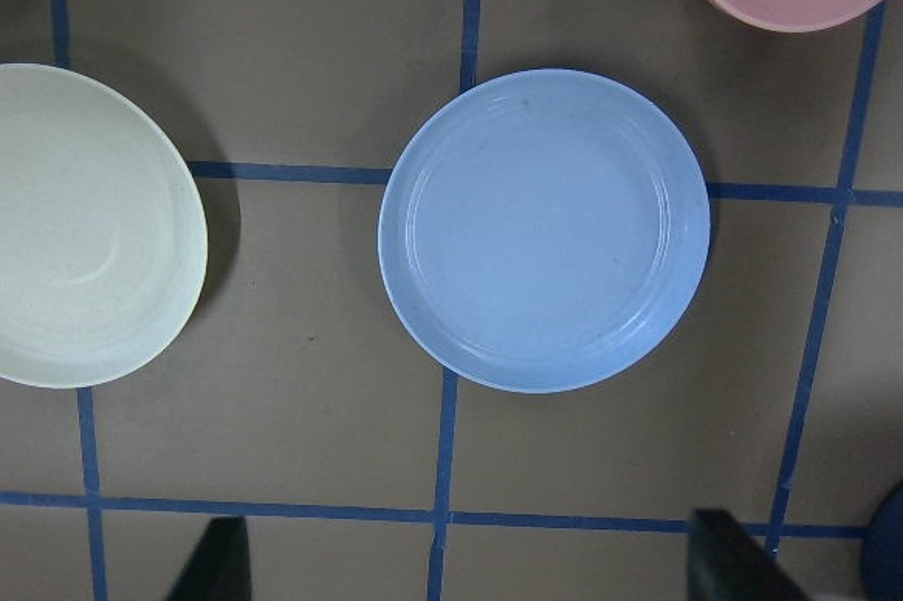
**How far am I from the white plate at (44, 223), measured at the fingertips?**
The Euclidean distance from the gripper fingertips to the white plate at (44, 223) is 15.5 in.

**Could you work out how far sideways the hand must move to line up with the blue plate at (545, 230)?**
The left/right displacement of the blue plate at (545, 230) relative to the tool tip is 2.8 in right.

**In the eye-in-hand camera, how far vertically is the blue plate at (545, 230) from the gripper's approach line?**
The gripper's vertical error to the blue plate at (545, 230), expressed in its own frame, is 2.2 in up.

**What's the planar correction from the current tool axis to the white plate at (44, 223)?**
Aligning the claw with the white plate at (44, 223) in the gripper's frame takes 9.7 in left and 2.3 in up.

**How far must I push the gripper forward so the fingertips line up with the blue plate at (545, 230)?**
The fingertips would draw level with the blue plate at (545, 230) after a forward move of 11.8 in.

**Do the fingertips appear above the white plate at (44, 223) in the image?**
No.

